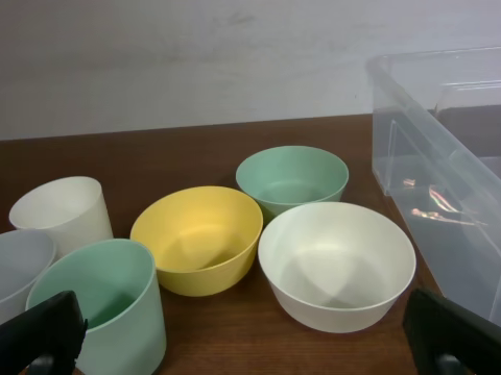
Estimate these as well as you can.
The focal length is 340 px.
| depth reading for the container at (474, 232) | 21.1 centimeters |
| TCP lateral offset to the white cup at (335, 251) | Right 8.4 centimeters |
| the green cup at (105, 270) distance along gripper axis | 12.7 centimeters |
| the container at (474, 232) sideways distance from gripper | Right 14.3 centimeters |
| the white cup at (335, 251) depth along approach from fingertips | 19.0 centimeters |
